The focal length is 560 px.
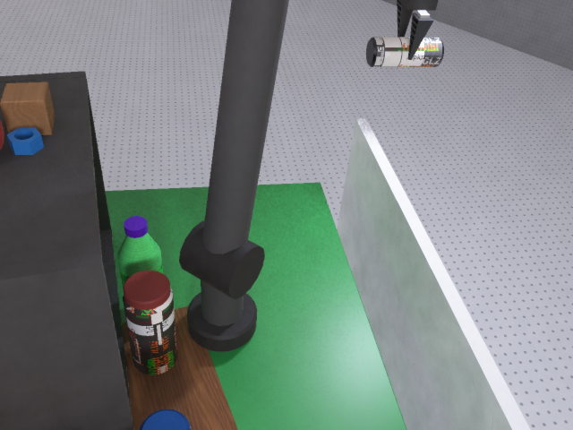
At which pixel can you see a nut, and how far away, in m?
[25, 141], 0.628 m

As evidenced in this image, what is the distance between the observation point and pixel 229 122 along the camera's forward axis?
2.082ft

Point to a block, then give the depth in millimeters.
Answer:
(28, 107), 642 millimeters

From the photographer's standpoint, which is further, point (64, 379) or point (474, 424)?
point (474, 424)

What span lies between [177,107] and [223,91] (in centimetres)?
207.3

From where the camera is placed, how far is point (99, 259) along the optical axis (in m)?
0.519

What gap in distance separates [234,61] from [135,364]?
1.421 feet

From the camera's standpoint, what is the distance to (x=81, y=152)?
0.649 meters

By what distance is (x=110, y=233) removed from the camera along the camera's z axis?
3.169ft

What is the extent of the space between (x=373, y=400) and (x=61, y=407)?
402 millimetres

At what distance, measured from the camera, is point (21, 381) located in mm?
581

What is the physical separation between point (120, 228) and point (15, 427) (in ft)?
1.422

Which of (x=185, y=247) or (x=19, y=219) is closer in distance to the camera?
(x=19, y=219)

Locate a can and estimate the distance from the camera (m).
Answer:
[399, 53], 1.009 m

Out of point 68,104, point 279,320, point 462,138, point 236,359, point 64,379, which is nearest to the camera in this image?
point 64,379

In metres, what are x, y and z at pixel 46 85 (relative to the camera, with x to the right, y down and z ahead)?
(-0.286, -0.154, 0.668)

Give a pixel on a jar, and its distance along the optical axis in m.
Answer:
(150, 322), 0.701 m

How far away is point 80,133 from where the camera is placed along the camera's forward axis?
0.680 metres

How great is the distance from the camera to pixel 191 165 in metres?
2.277

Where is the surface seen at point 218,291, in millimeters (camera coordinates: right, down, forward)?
(-92, 104, 761)

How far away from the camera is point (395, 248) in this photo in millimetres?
913
